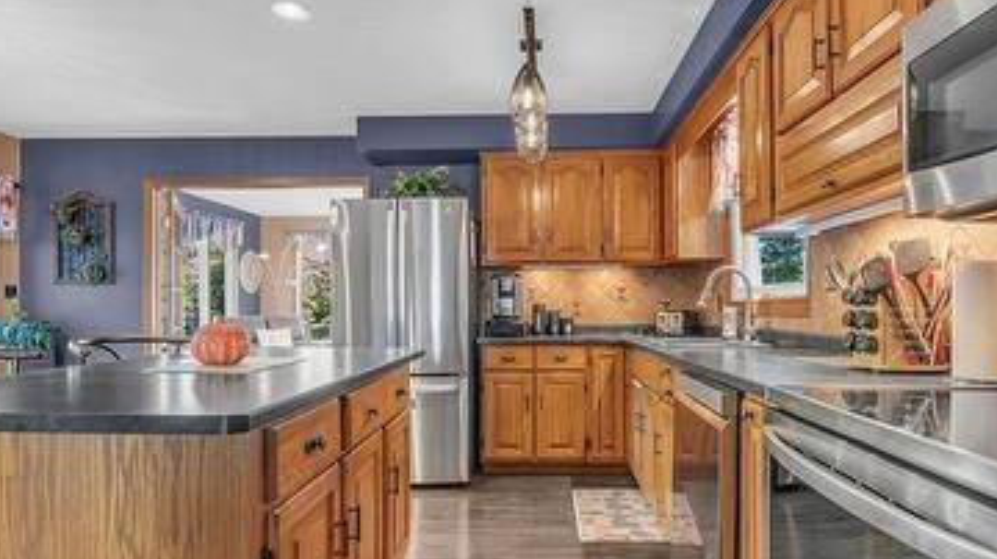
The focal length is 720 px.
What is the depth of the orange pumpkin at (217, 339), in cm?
213.1
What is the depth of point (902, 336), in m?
1.91
